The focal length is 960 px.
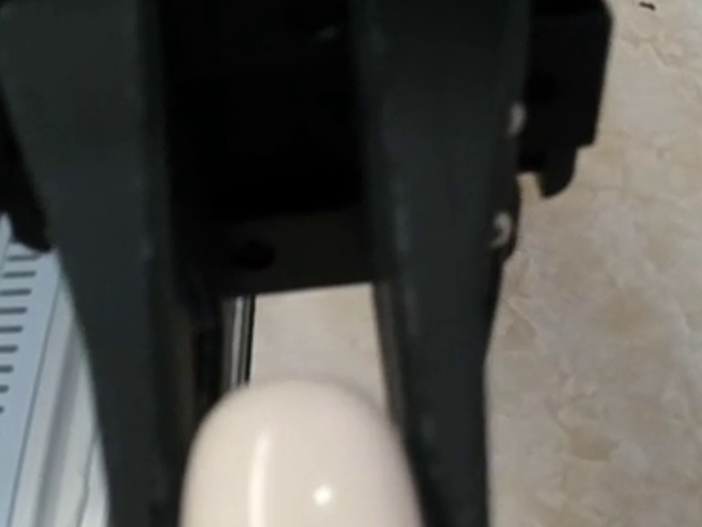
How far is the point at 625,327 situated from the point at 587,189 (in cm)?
8.4

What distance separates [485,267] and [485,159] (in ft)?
0.040

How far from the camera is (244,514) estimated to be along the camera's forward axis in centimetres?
8.1

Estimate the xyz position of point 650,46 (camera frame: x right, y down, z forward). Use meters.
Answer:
(0.173, -0.126, 0.543)

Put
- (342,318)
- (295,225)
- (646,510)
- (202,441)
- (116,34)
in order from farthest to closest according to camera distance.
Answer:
(342,318), (646,510), (295,225), (116,34), (202,441)

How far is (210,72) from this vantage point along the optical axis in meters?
0.129

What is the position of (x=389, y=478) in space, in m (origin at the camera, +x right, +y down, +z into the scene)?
(0.004, 0.020, 0.086)

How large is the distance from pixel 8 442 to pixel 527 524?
0.713 feet

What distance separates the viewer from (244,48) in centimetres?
12.7

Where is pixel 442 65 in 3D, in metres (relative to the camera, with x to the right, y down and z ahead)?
(0.011, -0.023, 0.110)

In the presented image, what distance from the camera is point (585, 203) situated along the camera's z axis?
1.529 ft

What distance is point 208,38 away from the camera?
0.125m

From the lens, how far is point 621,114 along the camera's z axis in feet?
1.659

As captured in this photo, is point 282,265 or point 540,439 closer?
point 282,265

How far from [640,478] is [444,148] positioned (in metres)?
0.301

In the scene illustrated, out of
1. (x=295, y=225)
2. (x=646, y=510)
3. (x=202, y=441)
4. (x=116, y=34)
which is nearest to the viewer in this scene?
(x=202, y=441)

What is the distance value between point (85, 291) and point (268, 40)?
0.148ft

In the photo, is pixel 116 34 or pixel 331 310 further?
pixel 331 310

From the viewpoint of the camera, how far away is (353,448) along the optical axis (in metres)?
0.086

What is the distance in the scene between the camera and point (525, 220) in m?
0.460

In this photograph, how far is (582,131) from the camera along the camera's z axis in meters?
0.157

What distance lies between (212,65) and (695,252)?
0.364 metres

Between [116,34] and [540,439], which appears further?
[540,439]
